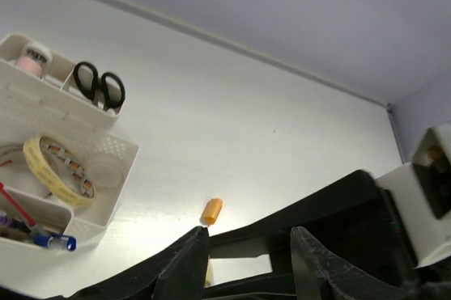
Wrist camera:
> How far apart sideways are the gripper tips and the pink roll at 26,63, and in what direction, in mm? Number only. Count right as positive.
-235
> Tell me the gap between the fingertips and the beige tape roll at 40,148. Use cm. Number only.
35.0
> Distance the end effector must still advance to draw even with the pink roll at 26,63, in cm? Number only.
22.9
